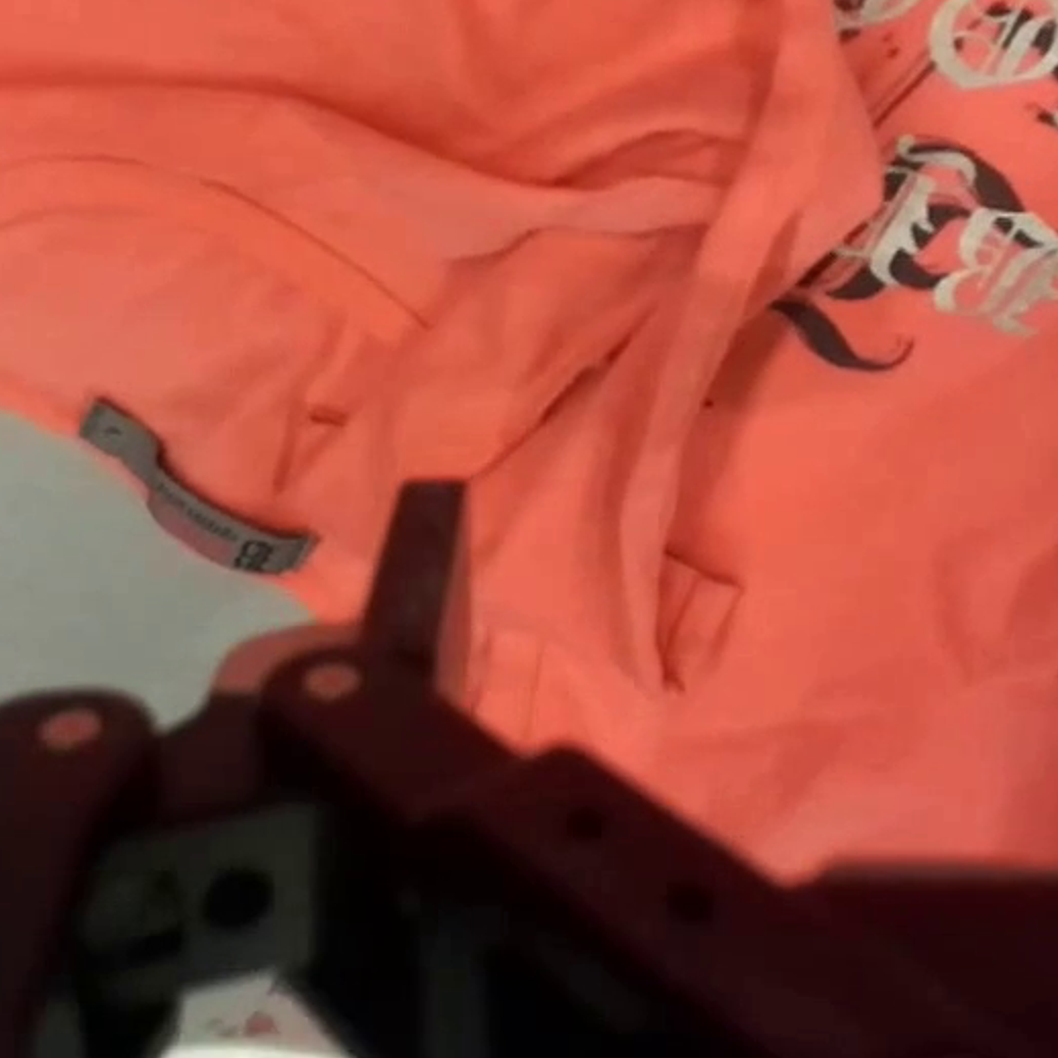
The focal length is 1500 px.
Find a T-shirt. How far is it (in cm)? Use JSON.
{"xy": [229, 84], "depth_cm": 30.5}
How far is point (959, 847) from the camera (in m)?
0.347
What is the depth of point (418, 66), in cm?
29.2
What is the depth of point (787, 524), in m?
0.334
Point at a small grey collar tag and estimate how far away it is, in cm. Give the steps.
Pixel: (237, 543)
Opposite edges: (80, 428), (292, 570)
Size in pixels = √((292 − 80)² + (570 − 428)²) = 255 px
True size ≈ 6.0 cm
Distance = focal length × true size / size in pixels = 1500 × 6.0 / 255 = 35.3 cm
